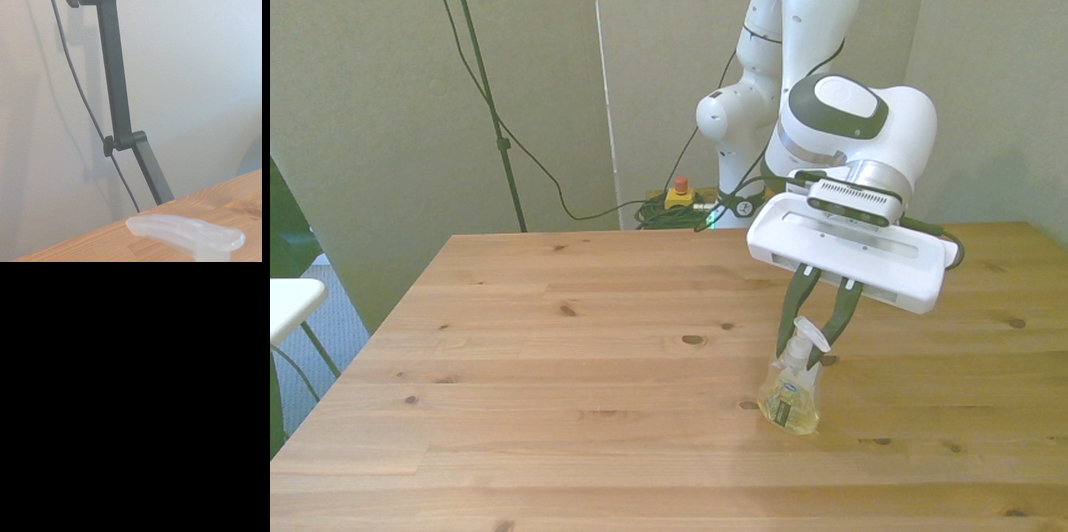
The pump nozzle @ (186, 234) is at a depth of 14.1 inches.
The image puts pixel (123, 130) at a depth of 21.3 inches.
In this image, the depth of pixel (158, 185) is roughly 20.3 inches.
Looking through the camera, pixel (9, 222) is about 26.6 inches away.
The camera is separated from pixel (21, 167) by 25.4 inches.
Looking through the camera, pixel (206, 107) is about 32.3 inches away.
